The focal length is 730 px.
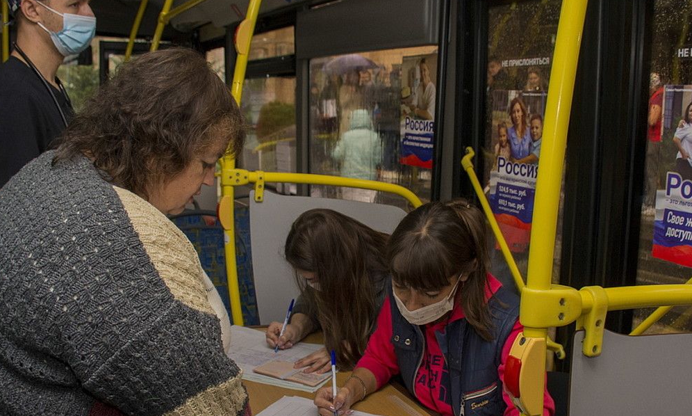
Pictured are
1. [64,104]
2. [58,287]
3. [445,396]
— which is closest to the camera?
[58,287]

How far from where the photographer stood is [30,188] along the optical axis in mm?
1095

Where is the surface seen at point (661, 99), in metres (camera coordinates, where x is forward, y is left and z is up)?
(2.50, -1.09, 0.38)

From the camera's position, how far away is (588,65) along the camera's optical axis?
267 cm

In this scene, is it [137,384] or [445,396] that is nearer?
[137,384]

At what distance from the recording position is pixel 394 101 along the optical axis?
409 centimetres

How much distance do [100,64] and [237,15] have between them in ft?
6.28

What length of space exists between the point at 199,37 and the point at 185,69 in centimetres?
660

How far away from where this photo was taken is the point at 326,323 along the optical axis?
2349 mm

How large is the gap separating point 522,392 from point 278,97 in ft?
15.7

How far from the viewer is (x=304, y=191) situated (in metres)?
4.77

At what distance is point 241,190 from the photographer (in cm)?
675

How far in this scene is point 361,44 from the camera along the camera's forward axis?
3991mm

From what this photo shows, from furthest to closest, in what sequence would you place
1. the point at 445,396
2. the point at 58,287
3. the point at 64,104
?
the point at 64,104 > the point at 445,396 > the point at 58,287

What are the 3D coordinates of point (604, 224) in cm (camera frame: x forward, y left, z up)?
(268, -96, -6)

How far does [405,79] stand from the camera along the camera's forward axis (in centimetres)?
392

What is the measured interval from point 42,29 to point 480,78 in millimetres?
1948

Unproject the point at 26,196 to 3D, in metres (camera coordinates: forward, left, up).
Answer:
(1.08, 0.47, 0.02)

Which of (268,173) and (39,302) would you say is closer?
(39,302)

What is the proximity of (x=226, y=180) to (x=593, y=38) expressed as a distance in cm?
145

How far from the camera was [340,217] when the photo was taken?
2.47 m

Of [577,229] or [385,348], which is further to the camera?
[577,229]

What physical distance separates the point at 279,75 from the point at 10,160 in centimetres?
362
